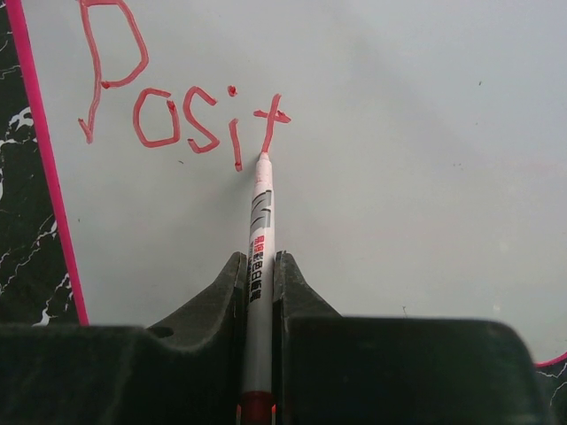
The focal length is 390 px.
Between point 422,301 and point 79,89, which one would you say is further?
point 422,301

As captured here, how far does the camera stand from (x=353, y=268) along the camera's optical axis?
25.7cm

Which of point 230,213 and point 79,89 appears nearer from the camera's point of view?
point 79,89

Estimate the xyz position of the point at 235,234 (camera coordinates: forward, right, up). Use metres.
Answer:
(0.232, -0.029, -0.013)

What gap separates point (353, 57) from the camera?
6.72 inches

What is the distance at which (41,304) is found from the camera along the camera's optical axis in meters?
0.314

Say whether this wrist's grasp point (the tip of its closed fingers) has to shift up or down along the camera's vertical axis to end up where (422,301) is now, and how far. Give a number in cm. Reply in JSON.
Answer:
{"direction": "down", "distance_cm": 4.7}

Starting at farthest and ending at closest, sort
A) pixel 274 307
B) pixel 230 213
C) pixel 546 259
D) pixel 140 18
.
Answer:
pixel 546 259
pixel 230 213
pixel 140 18
pixel 274 307

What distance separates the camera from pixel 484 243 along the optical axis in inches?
9.78

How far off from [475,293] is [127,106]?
0.261m

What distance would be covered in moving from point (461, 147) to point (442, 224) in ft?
0.176

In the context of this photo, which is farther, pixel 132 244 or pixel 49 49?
pixel 132 244

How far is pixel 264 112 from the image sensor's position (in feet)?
0.606

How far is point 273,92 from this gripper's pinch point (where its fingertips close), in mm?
81

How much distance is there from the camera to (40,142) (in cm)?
18.7

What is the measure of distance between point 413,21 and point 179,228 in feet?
0.527

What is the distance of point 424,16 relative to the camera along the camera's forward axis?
162 millimetres

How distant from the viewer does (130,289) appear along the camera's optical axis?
0.255m

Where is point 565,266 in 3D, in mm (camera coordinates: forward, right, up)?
(268, 199, -38)

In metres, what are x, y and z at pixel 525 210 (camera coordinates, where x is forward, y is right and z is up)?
(0.233, 0.148, 0.001)

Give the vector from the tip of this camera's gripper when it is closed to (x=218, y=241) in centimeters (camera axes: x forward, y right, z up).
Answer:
(8.6, -3.2, 0.2)

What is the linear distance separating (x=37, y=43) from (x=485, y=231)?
258mm

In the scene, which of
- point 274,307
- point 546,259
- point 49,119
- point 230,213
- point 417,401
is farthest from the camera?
point 546,259

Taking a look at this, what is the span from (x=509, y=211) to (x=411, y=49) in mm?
125

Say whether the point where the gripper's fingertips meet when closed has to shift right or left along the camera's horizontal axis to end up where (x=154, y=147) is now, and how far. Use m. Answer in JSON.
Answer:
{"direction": "left", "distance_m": 0.057}

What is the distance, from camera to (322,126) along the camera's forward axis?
0.191 meters

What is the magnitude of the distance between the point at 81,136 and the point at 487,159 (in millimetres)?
211
